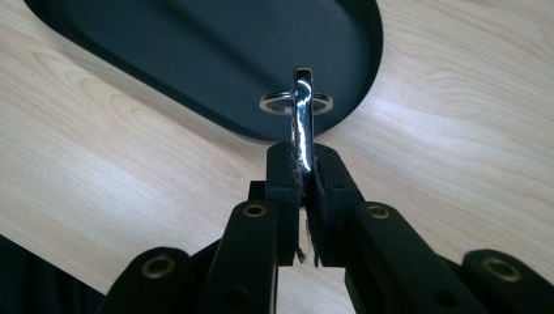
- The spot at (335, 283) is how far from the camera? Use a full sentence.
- The image puts the spot at (335, 283) at a depth of 22.4 cm.
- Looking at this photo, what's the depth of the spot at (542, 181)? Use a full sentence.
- The distance between the lens and the spot at (542, 181) is 22.9 cm.
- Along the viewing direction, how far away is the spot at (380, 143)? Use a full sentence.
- In this image, the depth of the spot at (380, 143) is roughly 23.1 cm.
